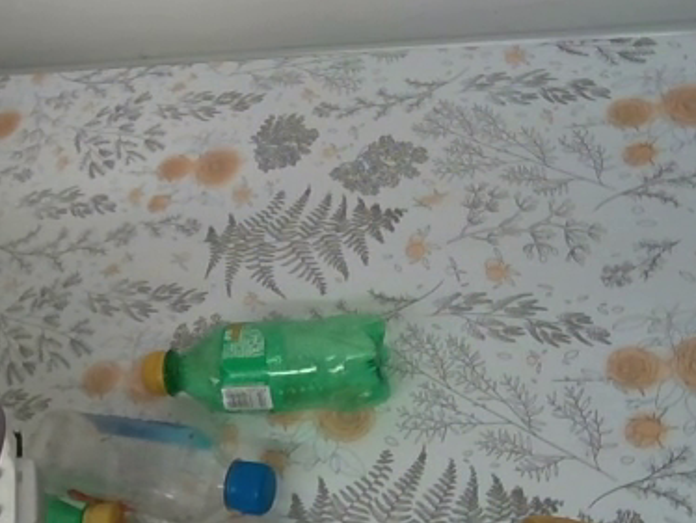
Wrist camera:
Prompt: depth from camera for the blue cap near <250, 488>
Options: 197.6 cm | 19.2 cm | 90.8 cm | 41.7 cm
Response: 41.7 cm

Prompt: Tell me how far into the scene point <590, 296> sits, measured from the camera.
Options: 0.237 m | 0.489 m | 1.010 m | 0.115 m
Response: 0.489 m

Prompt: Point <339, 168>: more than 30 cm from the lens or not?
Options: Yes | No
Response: Yes

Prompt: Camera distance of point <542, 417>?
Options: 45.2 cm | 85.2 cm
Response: 45.2 cm

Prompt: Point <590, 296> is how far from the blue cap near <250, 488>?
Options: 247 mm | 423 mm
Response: 247 mm

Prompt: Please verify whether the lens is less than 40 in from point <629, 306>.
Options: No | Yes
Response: Yes

